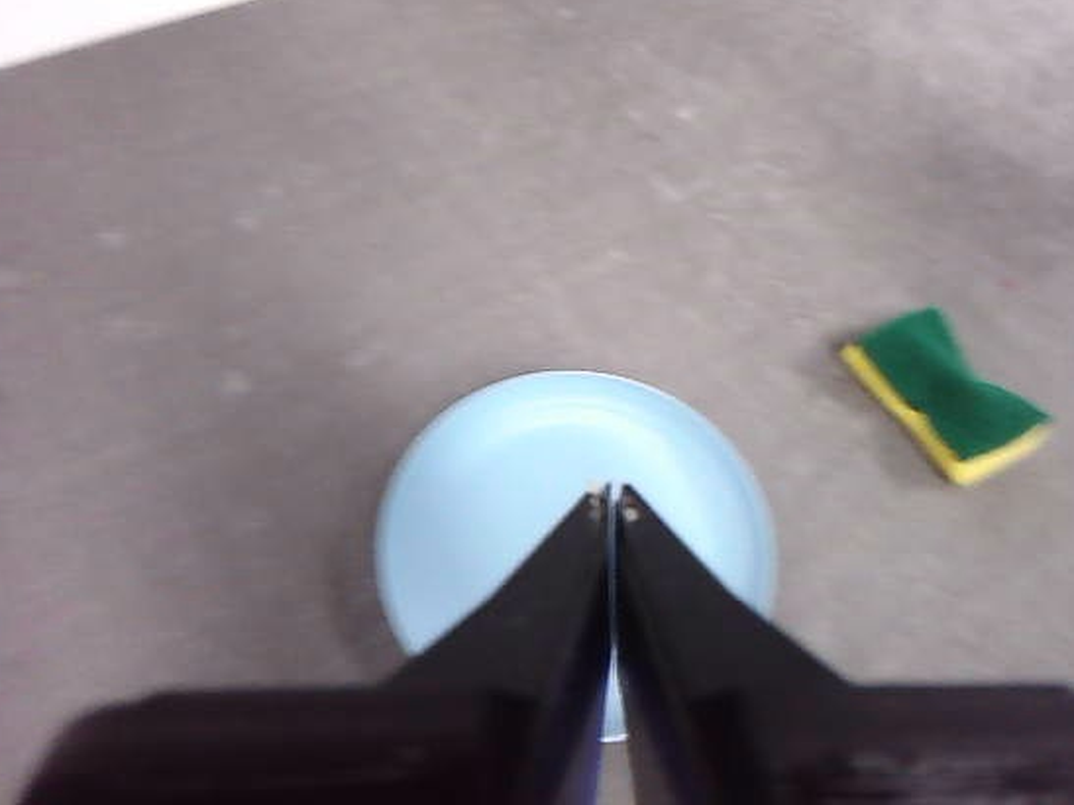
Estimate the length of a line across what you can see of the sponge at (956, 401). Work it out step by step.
Real span ≈ 10.8 cm
Edge pixels: (887, 324), (1012, 463)
Apparent span = √((1012 − 887)² + (463 − 324)²) = 187 px
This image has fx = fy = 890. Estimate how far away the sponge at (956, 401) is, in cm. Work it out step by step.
Distance = focal length × real span ÷ apparent span = 890 × 10.8 ÷ 187 = 51.4 cm
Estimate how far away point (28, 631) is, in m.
0.437
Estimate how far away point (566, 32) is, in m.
0.764
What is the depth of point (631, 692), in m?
0.101
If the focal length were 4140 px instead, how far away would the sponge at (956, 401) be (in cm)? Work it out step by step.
Distance = focal length × real span ÷ apparent span = 4140 × 10.8 ÷ 187 = 239.1 cm
